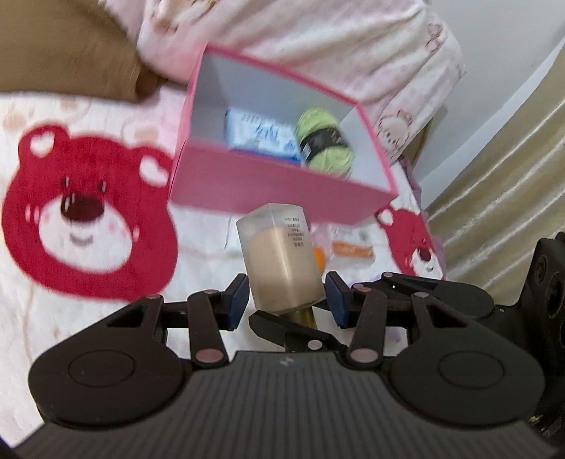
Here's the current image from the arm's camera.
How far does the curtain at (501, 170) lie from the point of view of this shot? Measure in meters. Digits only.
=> 0.60
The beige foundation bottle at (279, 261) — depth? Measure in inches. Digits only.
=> 6
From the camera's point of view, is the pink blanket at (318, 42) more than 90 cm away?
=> Nope.
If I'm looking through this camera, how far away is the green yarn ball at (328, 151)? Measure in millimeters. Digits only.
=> 388
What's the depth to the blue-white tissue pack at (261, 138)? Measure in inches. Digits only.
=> 15
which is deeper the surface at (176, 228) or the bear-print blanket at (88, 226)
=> surface at (176, 228)
